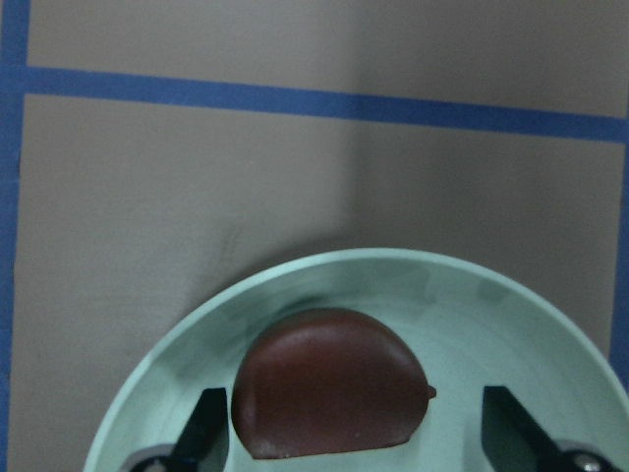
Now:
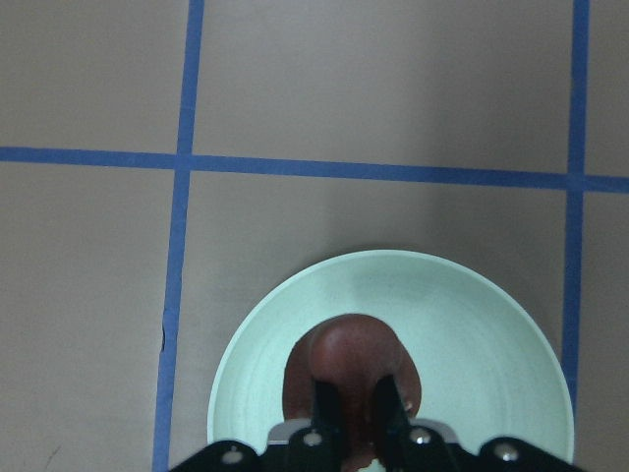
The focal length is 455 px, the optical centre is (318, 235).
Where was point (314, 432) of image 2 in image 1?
on the gripper
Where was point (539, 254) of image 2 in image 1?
[581, 239]
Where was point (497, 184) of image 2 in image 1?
[526, 131]
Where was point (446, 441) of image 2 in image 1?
on the gripper
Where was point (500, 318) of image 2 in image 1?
[531, 340]
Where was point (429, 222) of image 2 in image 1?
[423, 189]
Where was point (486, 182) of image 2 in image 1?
[510, 127]
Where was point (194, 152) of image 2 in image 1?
[30, 62]
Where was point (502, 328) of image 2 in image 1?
[531, 356]
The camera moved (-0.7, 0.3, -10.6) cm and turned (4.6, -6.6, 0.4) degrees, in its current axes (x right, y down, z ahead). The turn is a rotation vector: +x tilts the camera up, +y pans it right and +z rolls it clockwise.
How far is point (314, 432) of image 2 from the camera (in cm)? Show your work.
In image 1: it moves with the camera, so can't triangulate
Depth by eye ≈ 11.5 cm
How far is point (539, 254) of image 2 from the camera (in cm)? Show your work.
In image 1: (581, 239)
Lens distortion: small
With the camera's turn undone = (581, 239) rotated by (-4.6, 6.6, -0.4) degrees = (658, 275)
Shift in x = 658 − 539 = 119 px
Pixels from centre = 658 − 318 = 340 px
Depth = (focal length × move right − pixels from centre × move ahead) / shift = (455 × (-0.7) − 340 × (-10.6)) / 119 = (-318.5 − (-3604)) / 119 = 3285.5 / 119 = 27.6 cm
